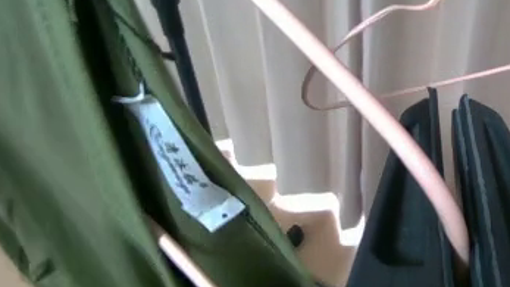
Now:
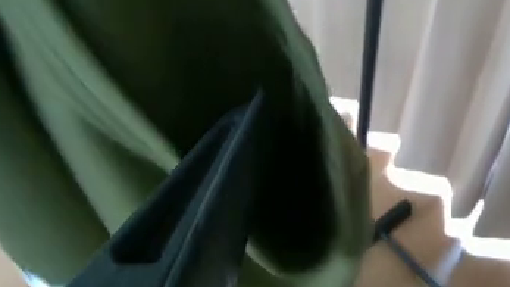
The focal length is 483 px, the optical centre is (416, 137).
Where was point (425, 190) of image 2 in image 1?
[313, 208]
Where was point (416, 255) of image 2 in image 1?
[317, 272]
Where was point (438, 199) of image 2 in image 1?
[328, 213]
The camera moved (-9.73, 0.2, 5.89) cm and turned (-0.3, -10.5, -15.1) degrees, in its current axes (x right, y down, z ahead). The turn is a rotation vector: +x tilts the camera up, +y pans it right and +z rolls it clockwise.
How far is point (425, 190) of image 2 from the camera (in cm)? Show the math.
Match in image 1: (313, 208)
Lens distortion: small
Corrected for the turn = (313, 208) rotated by (0.3, 10.5, 15.1) degrees = (388, 187)
Parallax in x = 388 - 425 = -37 px
Pixels from centre = 388 - 416 = -28 px
Depth = (focal length · move right - pixels from centre · move ahead) / parallax = (483 · (-9.73) - (-28) · 5.89) / (-37) = (-4699.59 - (-164.92)) / (-37) = -4534.67 / (-37) = 122.6 cm
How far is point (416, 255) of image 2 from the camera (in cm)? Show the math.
Match in image 1: (317, 272)
Lens distortion: small
Corrected for the turn = (317, 272) rotated by (0.3, 10.5, 15.1) degrees = (376, 248)
Parallax in x = 376 - 416 = -40 px
Pixels from centre = 376 - 416 = -40 px
Depth = (focal length · move right - pixels from centre · move ahead) / parallax = (483 · (-9.73) - (-40) · 5.89) / (-40) = (-4699.59 - (-235.6)) / (-40) = -4463.99 / (-40) = 111.6 cm
